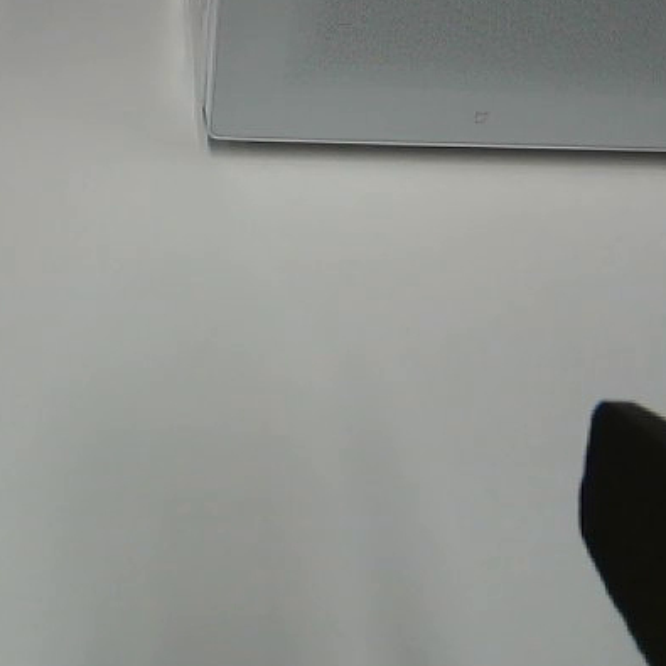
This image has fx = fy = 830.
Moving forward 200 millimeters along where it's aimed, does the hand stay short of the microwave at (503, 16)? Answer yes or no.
yes
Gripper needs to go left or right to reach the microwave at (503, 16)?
The answer is right.
